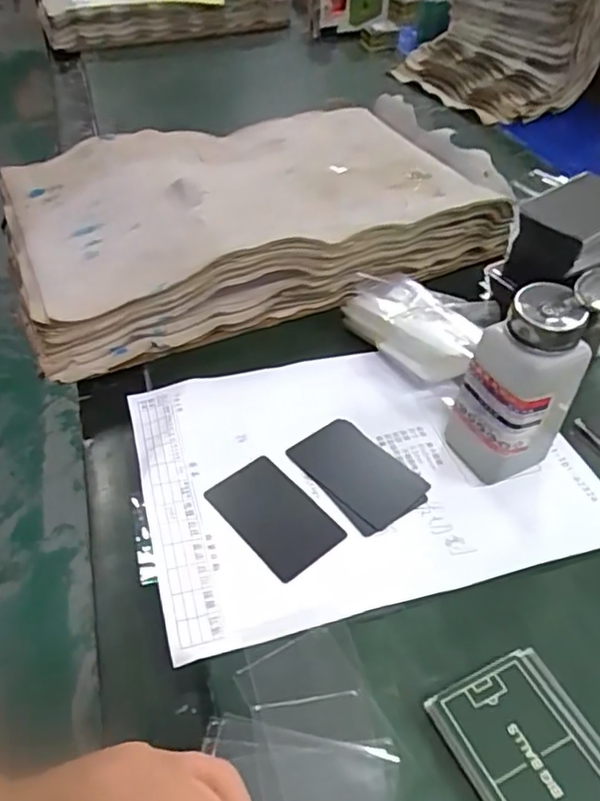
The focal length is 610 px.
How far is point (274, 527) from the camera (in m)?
0.395
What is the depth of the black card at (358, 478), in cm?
43.2
